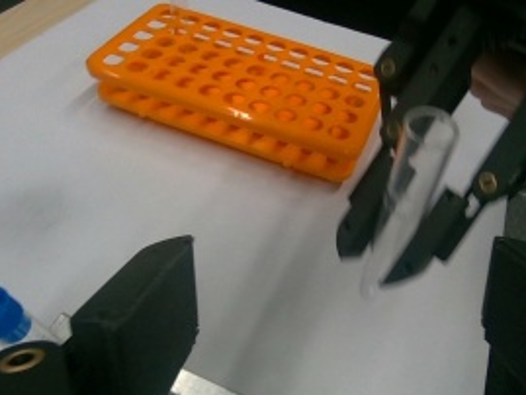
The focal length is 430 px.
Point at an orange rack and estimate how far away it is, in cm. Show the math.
Pixel: (251, 83)
Edge pixels: (105, 42), (371, 130)
Size in pixels = √((371 - 105)² + (130 - 42)²) = 280 px
Real size ≈ 24.2 cm
Distance = focal length × real size / size in pixels = 430 × 24.2 / 280 = 37.2 cm
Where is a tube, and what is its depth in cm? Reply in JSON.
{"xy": [407, 176], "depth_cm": 12.2}
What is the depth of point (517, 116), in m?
0.127
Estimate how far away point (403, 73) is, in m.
0.145
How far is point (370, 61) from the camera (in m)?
0.475
